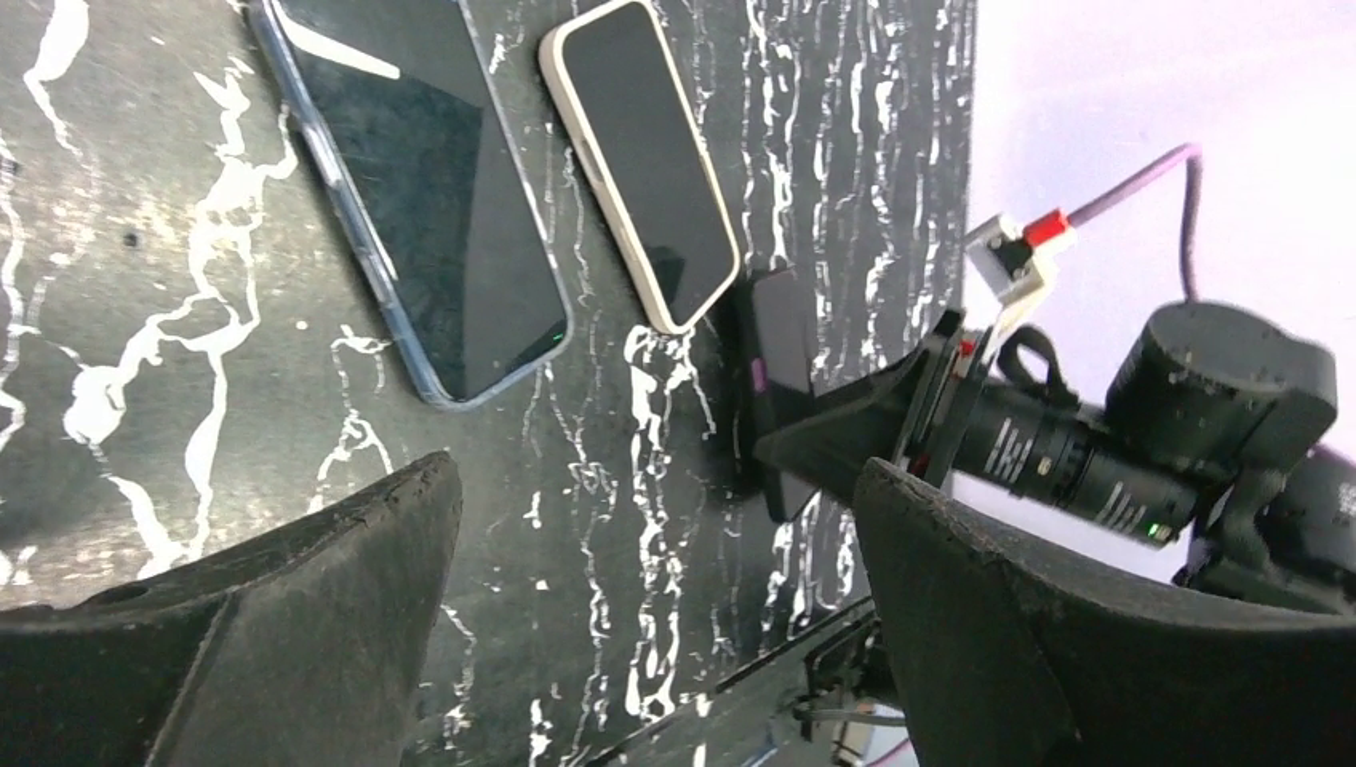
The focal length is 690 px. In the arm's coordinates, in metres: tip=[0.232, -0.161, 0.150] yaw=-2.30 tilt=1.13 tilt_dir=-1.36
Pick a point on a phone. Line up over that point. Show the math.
Phone: at (374, 63)
Where the gripper would land: (342, 426)
Offset right in the image ≈ 0.007 m
Offset up in the image ≈ 0.119 m
Image right, in the arm's axes = (cos(yaw), sin(yaw)) = (cos(-2.30), sin(-2.30)) = (-0.666, -0.746)
Image up, in the arm's axes = (-sin(yaw), cos(yaw)) = (0.746, -0.666)
Move = offset right * image right + offset up * image up = 0.007 * (-0.666, -0.746) + 0.119 * (0.746, -0.666) = (0.084, -0.084) m
Goal = tip + move = (0.232, -0.161) + (0.084, -0.084) = (0.316, -0.245) m
Length of the move = sqrt(0.084^2 + (-0.084)^2) = 0.119 m
Lined up to begin with (within 0.02 m)? 0.119 >= 0.02, so no
